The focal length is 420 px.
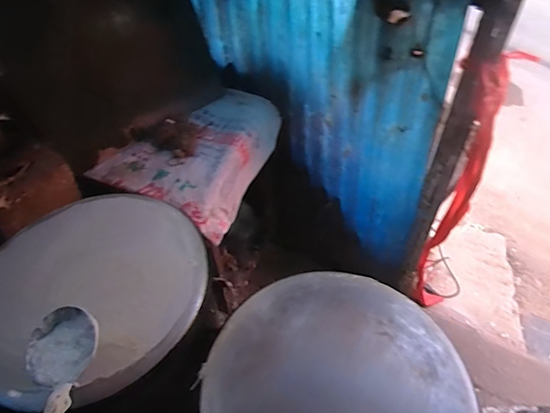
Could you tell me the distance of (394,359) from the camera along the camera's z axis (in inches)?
24.59

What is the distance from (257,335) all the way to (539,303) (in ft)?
5.808

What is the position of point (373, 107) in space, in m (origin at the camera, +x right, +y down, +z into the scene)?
(0.251, -0.251, 1.045)

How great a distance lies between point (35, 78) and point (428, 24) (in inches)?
38.46

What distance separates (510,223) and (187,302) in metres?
2.078

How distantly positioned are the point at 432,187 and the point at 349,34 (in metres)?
0.499

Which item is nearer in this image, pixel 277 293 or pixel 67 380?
pixel 67 380

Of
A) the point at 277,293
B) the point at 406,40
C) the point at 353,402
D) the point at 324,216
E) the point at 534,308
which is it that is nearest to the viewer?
the point at 353,402

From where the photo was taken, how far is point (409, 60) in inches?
36.10

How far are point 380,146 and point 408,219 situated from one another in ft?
0.983

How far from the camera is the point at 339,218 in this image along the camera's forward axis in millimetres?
1475

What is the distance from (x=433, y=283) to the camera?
1714 mm

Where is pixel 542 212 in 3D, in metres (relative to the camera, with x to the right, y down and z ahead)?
(1.468, 0.030, 2.280)

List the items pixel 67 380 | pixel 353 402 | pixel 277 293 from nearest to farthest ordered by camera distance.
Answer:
pixel 67 380 → pixel 353 402 → pixel 277 293

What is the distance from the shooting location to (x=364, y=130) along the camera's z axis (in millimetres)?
1108

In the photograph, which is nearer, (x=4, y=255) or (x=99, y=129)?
(x=4, y=255)

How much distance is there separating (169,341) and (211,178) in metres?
0.480

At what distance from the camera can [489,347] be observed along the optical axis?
143.4cm

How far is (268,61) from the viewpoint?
1.169m

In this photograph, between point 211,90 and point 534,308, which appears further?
point 534,308

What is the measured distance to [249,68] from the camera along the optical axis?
1221 millimetres

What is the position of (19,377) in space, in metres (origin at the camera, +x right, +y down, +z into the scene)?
(-0.353, 0.235, 0.591)

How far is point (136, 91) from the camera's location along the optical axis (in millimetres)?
1248
